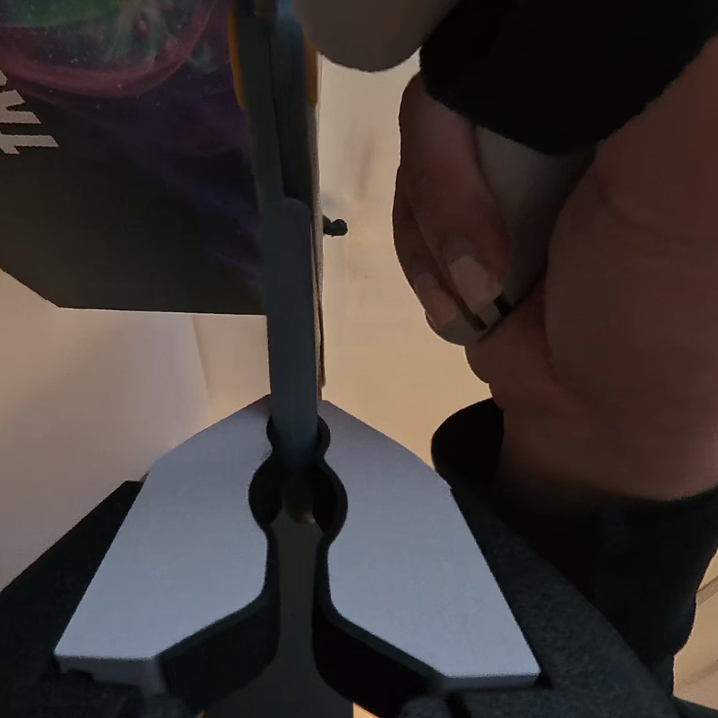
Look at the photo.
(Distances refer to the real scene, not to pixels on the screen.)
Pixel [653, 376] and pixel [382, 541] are 80 millimeters apart.
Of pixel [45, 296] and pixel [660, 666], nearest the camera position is pixel [660, 666].
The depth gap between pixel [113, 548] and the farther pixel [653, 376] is 52 millimeters.
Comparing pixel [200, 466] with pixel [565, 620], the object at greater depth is pixel [200, 466].
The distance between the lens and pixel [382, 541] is 79 millimeters.
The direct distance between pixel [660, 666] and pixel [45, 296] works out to 438 millimeters.
